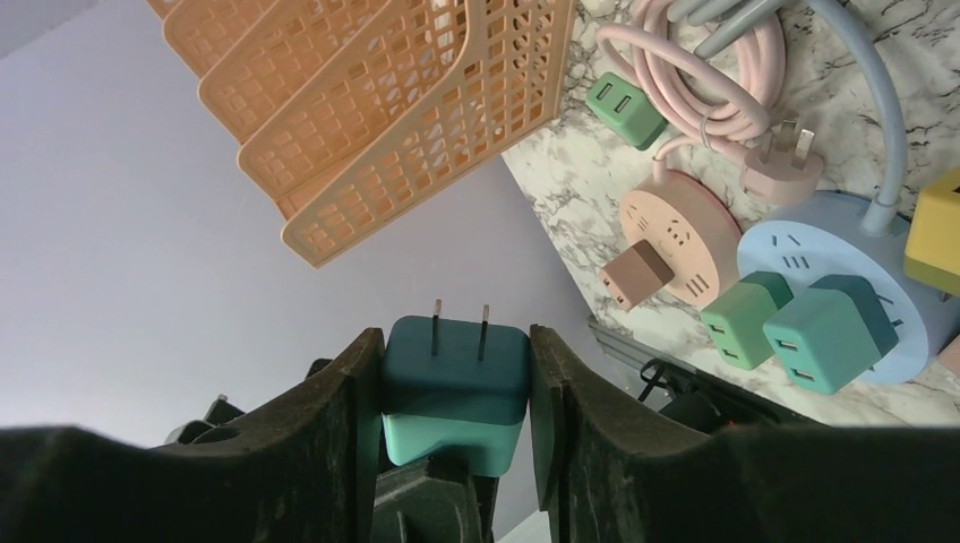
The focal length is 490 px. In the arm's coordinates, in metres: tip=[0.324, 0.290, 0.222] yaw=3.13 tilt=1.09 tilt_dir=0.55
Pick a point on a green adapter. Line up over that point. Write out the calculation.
Green adapter: at (618, 102)
Where the gripper would land: (952, 28)
Gap right in the picture ~ -0.085 m
Gap up in the picture ~ -0.136 m
Picture right, in the arm's axes = (cos(yaw), sin(yaw)) = (cos(3.13), sin(3.13)) = (-1.000, 0.012)
Picture up, in the arm's axes = (-sin(yaw), cos(yaw)) = (-0.012, -1.000)
Move = gap right * picture right + gap up * picture up = -0.085 * (-1.000, 0.012) + (-0.136) * (-0.012, -1.000) = (0.087, 0.135) m
Target = tip + move = (0.324, 0.290) + (0.087, 0.135) = (0.411, 0.425) m
Distance to move = sqrt(0.087**2 + 0.135**2) = 0.161 m
Already lined up (within 0.02 m)? 0.161 >= 0.02, so no
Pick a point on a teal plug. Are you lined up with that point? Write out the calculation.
Teal plug: at (831, 336)
Where the gripper would land: (952, 28)
Gap right in the picture ~ 0.086 m (measured parallel to the ground, though from here the point appears left of the landing spot)
Gap up in the picture ~ -0.075 m
Picture right, in the arm's axes = (cos(yaw), sin(yaw)) = (cos(3.13), sin(3.13)) = (-1.000, 0.012)
Picture up, in the arm's axes = (-sin(yaw), cos(yaw)) = (-0.012, -1.000)
Move = gap right * picture right + gap up * picture up = 0.086 * (-1.000, 0.012) + (-0.075) * (-0.012, -1.000) = (-0.085, 0.076) m
Target = tip + move = (0.324, 0.290) + (-0.085, 0.076) = (0.239, 0.366) m
Distance to move = sqrt((-0.085)**2 + 0.076**2) = 0.114 m
Lined up (within 0.02 m)? 0.114 >= 0.02, so no
